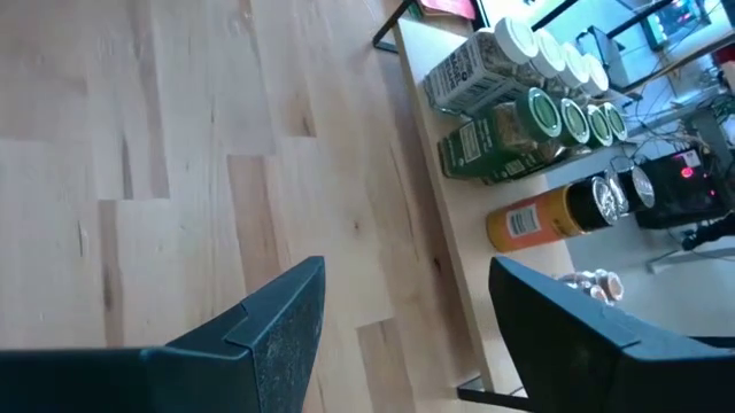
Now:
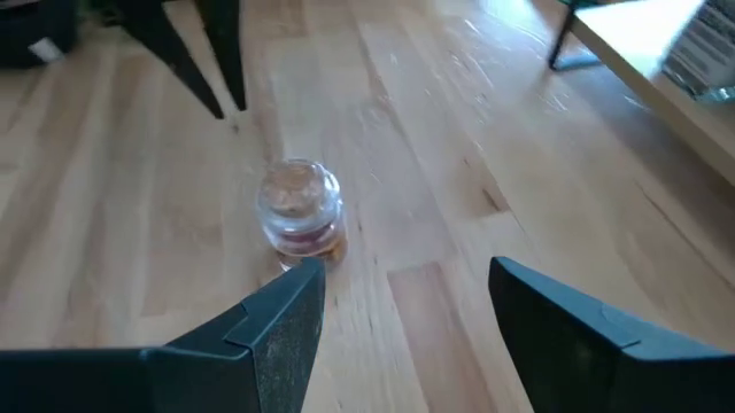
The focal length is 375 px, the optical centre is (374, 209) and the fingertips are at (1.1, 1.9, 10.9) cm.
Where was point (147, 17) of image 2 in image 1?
out of view
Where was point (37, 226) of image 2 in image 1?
out of view
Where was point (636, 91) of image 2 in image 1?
[409, 88]
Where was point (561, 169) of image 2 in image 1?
[355, 123]
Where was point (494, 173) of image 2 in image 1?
[313, 110]
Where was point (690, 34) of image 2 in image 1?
[440, 70]
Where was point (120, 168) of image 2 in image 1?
out of view
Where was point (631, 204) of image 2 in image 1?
[382, 156]
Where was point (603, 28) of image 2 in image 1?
[409, 38]
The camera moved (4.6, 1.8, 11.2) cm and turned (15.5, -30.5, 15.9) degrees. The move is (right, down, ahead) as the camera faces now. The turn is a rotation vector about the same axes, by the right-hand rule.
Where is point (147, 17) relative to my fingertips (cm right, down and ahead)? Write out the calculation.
In image 1: out of view, so can't triangulate
Depth by eye ≈ 18.6 cm
Right of the camera ≈ -11.4 cm
Down from the camera ≈ -9.6 cm
Offset = (right, down, depth) - fingertips = (-11.4, -9.6, 18.6) - (1.1, 1.9, 10.9) = (-12.5, -11.5, 7.7) cm
Between the fingers? no
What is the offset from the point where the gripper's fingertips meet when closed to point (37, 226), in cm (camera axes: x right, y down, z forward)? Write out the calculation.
In image 1: out of view, so can't triangulate
Depth by eye ≈ 22.6 cm
Right of the camera ≈ -20.6 cm
Down from the camera ≈ 1.1 cm
Offset = (right, down, depth) - fingertips = (-20.6, 1.1, 22.6) - (1.1, 1.9, 10.9) = (-21.7, -0.8, 11.7) cm
Between the fingers? no
